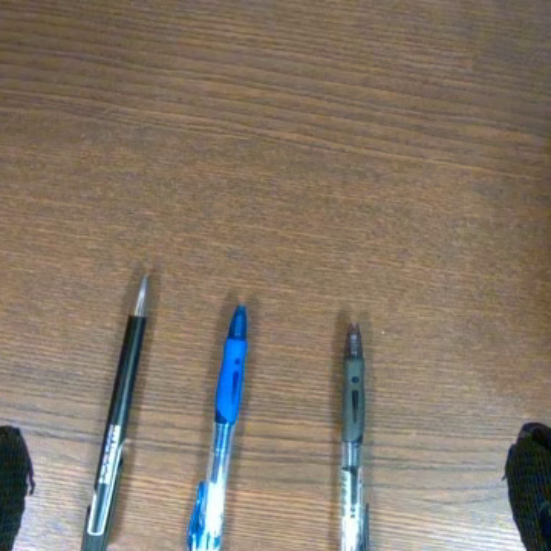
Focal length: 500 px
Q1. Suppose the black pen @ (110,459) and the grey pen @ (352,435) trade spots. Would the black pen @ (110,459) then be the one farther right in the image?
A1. yes

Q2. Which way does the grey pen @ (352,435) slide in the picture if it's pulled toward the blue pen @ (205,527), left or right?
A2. left

